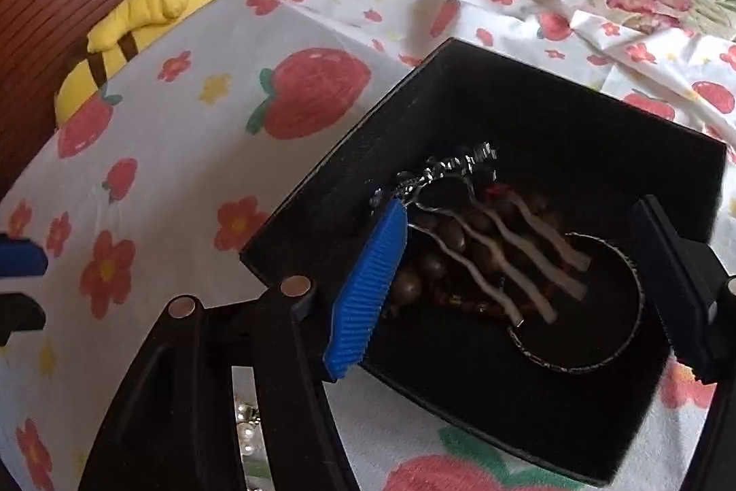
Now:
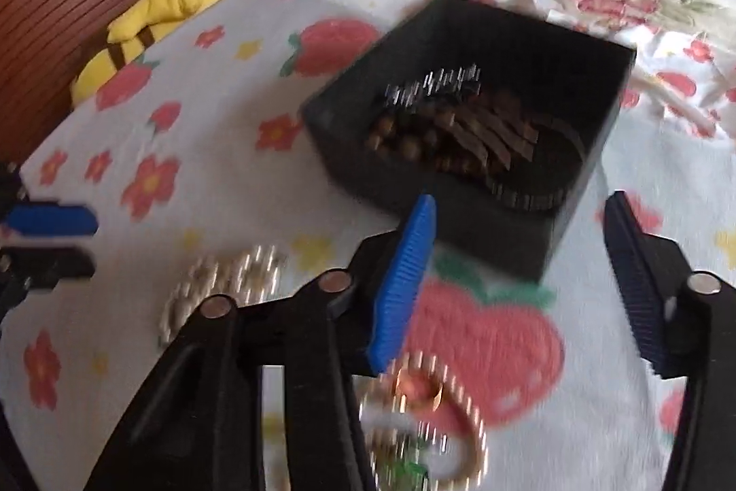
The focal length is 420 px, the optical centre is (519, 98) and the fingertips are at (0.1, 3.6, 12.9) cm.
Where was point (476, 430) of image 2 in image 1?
out of view
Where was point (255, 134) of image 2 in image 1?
[215, 222]
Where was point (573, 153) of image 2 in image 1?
[630, 283]
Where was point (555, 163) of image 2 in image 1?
[606, 296]
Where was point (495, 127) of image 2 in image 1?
[525, 250]
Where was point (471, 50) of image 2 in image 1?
[488, 110]
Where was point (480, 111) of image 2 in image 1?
[504, 228]
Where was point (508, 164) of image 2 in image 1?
[546, 312]
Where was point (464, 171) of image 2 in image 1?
[479, 311]
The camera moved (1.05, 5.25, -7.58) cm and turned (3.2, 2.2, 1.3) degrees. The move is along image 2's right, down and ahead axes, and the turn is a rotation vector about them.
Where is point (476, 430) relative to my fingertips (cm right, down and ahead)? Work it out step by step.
Match in image 1: out of view, so can't triangulate
Estimated depth ≈ 12.7 cm
Right of the camera ≈ -1.7 cm
Down from the camera ≈ 13.1 cm
Offset = (right, down, depth) − fingertips = (-1.7, 13.1, 12.7) − (0.1, 3.6, 12.9) = (-1.8, 9.5, -0.2) cm
Between the fingers? no
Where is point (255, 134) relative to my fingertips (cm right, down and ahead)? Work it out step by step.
Match in image 1: (215, 222)
Lens distortion: too large to triangulate
Estimated depth ≈ 23.4 cm
Right of the camera ≈ -17.2 cm
Down from the camera ≈ 2.4 cm
Offset = (right, down, depth) − fingertips = (-17.2, 2.4, 23.4) − (0.1, 3.6, 12.9) = (-17.3, -1.2, 10.5) cm
Between the fingers? no
